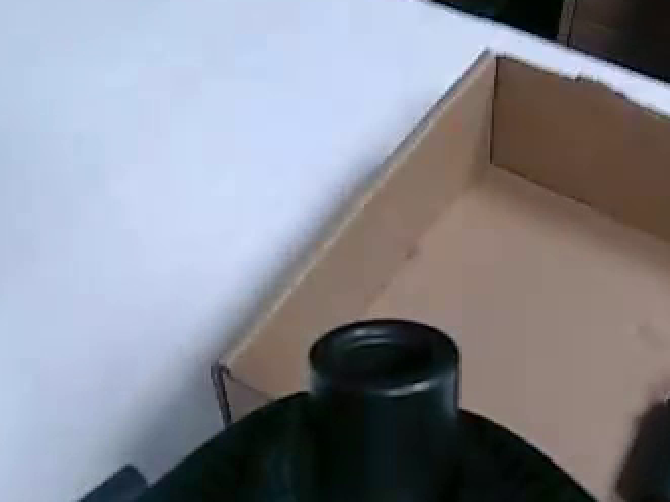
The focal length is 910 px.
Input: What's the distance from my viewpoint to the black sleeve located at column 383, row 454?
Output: The black sleeve located at column 383, row 454 sits about 12.3 centimeters away.
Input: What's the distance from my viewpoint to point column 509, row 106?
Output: Point column 509, row 106 sits about 33.2 centimeters away.
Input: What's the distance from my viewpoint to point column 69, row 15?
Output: Point column 69, row 15 sits about 41.2 centimeters away.
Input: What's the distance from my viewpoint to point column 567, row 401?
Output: Point column 567, row 401 sits about 28.1 centimeters away.
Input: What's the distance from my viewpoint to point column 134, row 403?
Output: Point column 134, row 403 sits about 28.6 centimeters away.
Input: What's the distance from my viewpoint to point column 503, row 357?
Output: Point column 503, row 357 sits about 29.3 centimeters away.
